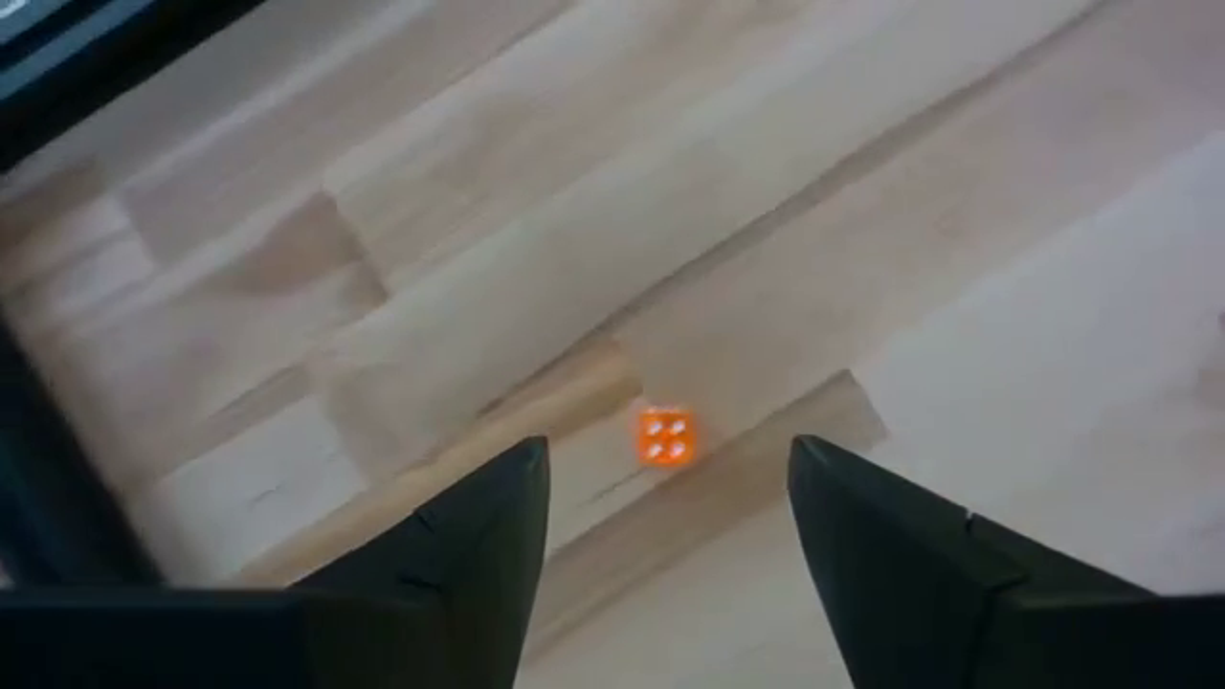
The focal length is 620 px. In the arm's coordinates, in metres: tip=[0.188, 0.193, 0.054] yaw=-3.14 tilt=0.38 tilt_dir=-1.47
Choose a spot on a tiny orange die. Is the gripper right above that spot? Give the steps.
Tiny orange die: at (667, 439)
Where the gripper would land: (665, 427)
Gap right in the picture ≈ 0.001 m
Gap up in the picture ≈ -0.003 m
Picture right, in the arm's axes = (cos(yaw), sin(yaw)) = (cos(-3.14), sin(-3.14)) = (-1.000, -0.002)
Picture up, in the arm's axes = (-sin(yaw), cos(yaw)) = (0.002, -1.000)
Move = gap right × picture right + gap up × picture up = 0.001 × (-1.000, -0.002) + (-0.003) × (0.002, -1.000) = (-0.001, 0.003) m
Goal = tip + move = (0.188, 0.193) + (-0.001, 0.003) = (0.187, 0.196) m
Length of the move = √((-0.001)² + 0.003²) = 0.003 m
Lined up (within 0.02 m)? 0.003 < 0.02, so yes
